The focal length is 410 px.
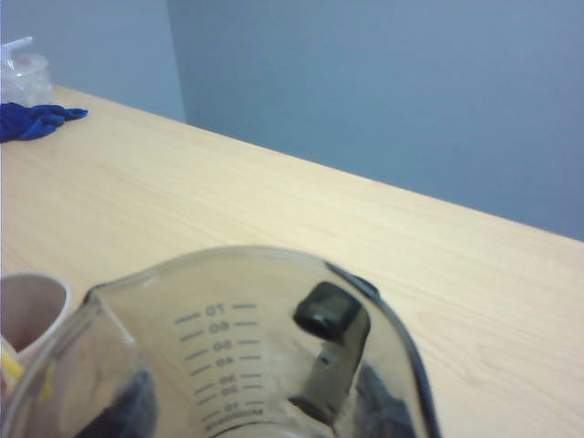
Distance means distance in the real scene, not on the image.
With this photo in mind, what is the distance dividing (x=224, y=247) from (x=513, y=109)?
138.2 cm

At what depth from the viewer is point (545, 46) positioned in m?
1.319

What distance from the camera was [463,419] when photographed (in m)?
0.272

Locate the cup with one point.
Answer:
(238, 347)

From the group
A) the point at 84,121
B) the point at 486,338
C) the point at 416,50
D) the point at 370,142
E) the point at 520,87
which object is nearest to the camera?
the point at 486,338

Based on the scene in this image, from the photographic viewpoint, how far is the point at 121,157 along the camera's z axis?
1.973ft

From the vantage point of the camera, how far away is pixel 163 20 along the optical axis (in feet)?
7.047

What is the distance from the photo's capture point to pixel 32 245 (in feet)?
1.410

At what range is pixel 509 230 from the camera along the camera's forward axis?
1.481 ft

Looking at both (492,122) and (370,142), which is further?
(370,142)

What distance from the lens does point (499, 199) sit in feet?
5.333

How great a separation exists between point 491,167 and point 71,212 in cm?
150.0

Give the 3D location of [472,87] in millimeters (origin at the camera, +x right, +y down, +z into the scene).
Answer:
(627, -468, 1495)

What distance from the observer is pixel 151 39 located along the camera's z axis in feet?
6.950

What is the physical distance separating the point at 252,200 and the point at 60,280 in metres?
0.278

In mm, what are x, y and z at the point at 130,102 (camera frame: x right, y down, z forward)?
(-854, -588, 2131)

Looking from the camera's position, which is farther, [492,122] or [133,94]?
[133,94]

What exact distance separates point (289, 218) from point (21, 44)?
0.660 meters
